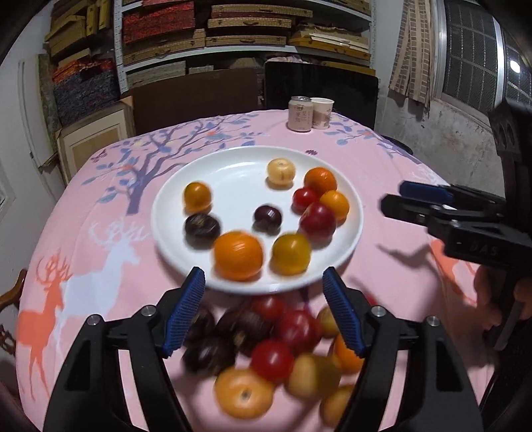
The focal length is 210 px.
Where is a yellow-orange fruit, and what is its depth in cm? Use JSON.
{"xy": [291, 254], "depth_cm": 17.7}
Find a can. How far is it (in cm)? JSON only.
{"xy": [300, 112], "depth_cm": 46.2}
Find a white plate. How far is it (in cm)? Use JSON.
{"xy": [232, 172], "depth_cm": 31.7}
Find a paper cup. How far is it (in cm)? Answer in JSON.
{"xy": [321, 112], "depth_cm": 48.6}
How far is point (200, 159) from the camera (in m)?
0.30
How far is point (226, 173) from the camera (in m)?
0.31
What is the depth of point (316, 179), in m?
0.25
